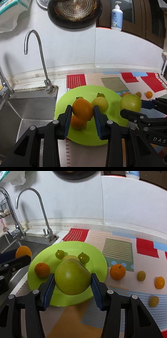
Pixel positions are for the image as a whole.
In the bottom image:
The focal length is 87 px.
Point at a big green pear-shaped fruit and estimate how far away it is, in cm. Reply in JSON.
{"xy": [72, 278], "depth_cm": 9.5}
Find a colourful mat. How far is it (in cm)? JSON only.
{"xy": [146, 250], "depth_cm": 23.5}
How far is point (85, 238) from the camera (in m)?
0.345
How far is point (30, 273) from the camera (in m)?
0.219
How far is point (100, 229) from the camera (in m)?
0.352
